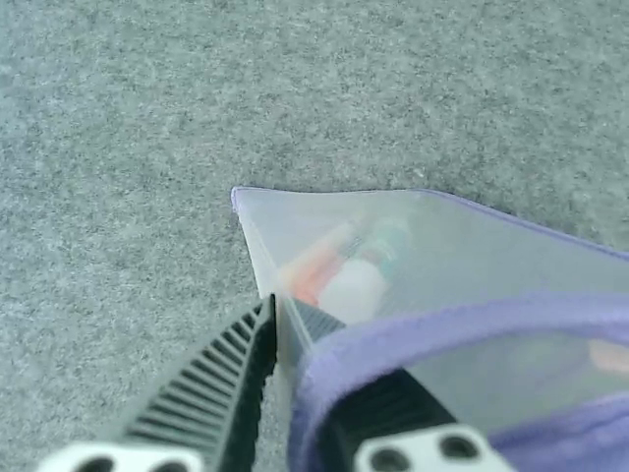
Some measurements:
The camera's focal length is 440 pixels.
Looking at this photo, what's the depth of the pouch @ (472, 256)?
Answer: 27.4 centimeters
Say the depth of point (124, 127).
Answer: 30.3 centimeters
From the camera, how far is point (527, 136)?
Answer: 30.9 centimeters
